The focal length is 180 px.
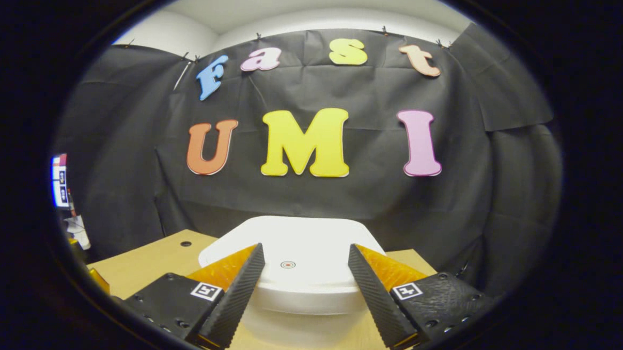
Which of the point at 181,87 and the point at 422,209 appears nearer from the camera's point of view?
the point at 422,209

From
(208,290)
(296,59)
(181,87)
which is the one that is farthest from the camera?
(181,87)

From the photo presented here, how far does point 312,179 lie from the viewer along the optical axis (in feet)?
2.17

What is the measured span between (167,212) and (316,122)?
1.05 meters

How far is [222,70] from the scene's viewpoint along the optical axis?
754 millimetres

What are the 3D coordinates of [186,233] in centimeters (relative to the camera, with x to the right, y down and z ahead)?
(-67.0, 35.3, 67.5)

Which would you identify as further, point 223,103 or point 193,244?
point 223,103

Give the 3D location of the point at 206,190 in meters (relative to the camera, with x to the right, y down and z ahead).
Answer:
(-0.510, 0.083, 0.713)

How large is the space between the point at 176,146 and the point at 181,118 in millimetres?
212

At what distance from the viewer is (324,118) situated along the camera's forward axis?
0.66m

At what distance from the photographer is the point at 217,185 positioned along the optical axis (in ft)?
2.33

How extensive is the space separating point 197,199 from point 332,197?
2.165 ft

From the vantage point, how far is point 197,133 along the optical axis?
29.42 inches

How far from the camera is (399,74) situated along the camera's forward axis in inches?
23.03

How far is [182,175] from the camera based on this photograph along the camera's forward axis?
2.430 feet

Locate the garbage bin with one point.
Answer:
[289,285]

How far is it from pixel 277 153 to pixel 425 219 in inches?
27.32

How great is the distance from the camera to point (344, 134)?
0.64 metres
